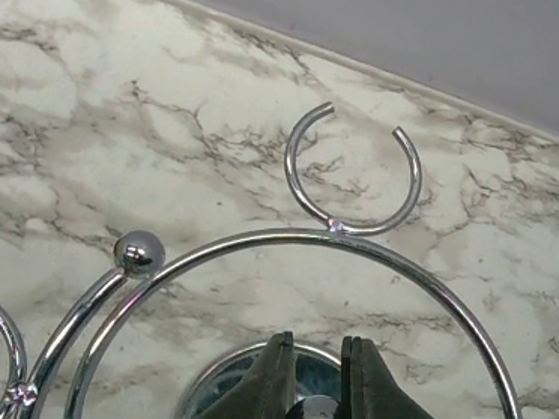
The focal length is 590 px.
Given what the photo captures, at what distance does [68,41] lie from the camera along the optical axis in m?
0.49

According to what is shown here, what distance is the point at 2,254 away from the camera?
0.42 m

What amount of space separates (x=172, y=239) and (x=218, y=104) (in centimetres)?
11.7

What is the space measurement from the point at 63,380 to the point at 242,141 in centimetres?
21.5

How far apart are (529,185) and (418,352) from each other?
178mm

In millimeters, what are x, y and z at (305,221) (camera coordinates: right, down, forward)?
(21, 10, 454)

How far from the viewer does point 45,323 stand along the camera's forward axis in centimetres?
41.0

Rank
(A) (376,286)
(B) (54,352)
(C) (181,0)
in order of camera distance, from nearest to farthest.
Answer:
(B) (54,352), (A) (376,286), (C) (181,0)

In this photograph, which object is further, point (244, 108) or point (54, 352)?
point (244, 108)

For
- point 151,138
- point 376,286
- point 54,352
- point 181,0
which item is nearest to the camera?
point 54,352

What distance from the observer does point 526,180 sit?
484 millimetres

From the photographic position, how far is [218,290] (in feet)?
1.40

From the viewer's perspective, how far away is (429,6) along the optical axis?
444mm

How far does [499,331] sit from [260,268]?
0.622 ft

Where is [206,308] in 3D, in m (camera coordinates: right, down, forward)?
(-0.051, 0.071, 0.422)

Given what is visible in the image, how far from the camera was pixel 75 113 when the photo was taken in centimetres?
46.9

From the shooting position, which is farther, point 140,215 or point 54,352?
point 140,215

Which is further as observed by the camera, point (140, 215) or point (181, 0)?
point (181, 0)

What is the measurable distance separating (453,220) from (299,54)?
0.19 meters

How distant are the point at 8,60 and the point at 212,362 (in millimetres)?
276

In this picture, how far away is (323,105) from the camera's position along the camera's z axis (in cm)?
48.8

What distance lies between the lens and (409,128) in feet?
1.62

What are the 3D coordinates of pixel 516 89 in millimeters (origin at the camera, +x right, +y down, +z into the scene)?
(197, -101, 482)
